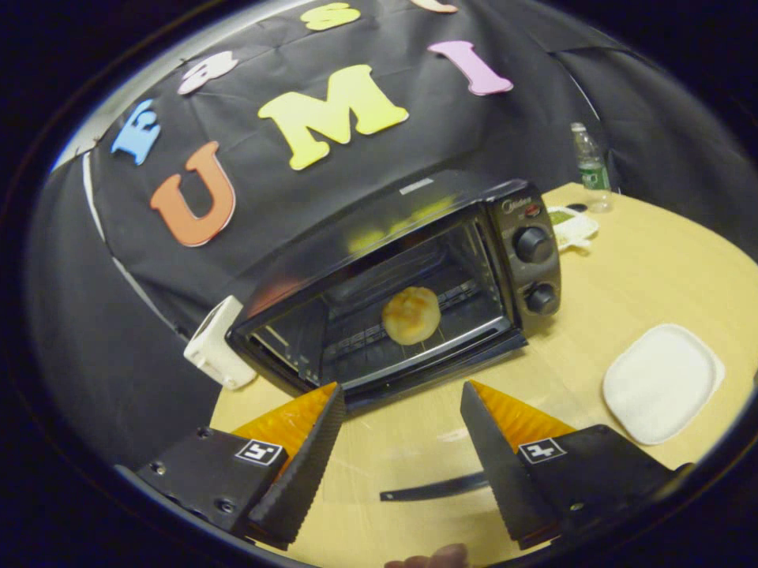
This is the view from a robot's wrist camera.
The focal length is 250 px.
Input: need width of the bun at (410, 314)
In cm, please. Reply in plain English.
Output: The bun at (410, 314) is approximately 7.8 centimetres in width.
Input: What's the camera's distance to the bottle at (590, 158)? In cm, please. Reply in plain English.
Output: From the lens, the bottle at (590, 158) is about 32.2 centimetres away.
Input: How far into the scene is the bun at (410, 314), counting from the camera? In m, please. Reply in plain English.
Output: Looking through the camera, the bun at (410, 314) is about 0.329 metres away.
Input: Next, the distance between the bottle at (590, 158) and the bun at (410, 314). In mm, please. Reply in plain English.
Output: As the crow flies, the bottle at (590, 158) to the bun at (410, 314) is 494 millimetres.
